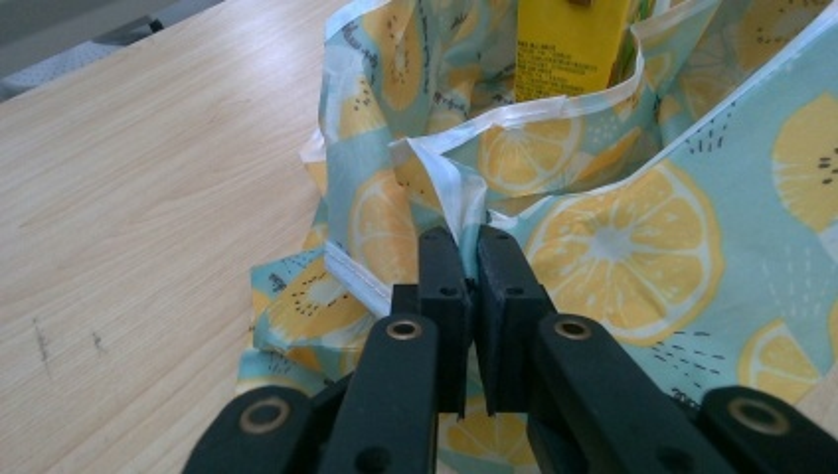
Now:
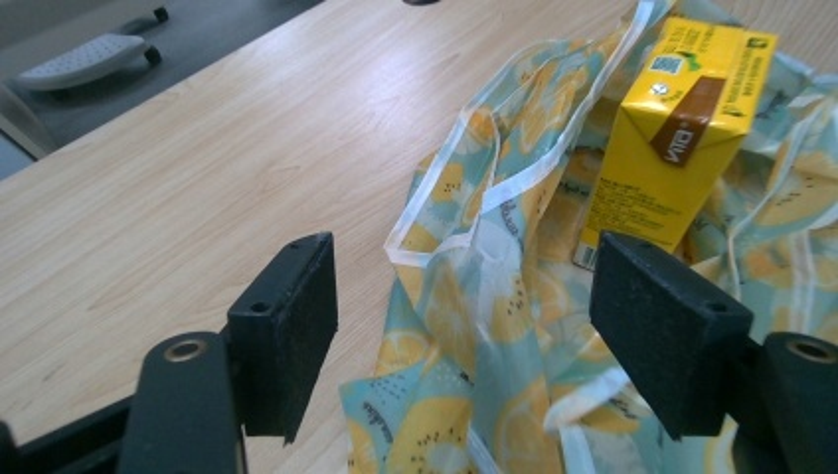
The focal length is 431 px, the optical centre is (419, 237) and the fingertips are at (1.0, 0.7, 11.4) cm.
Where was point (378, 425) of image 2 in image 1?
[280, 290]
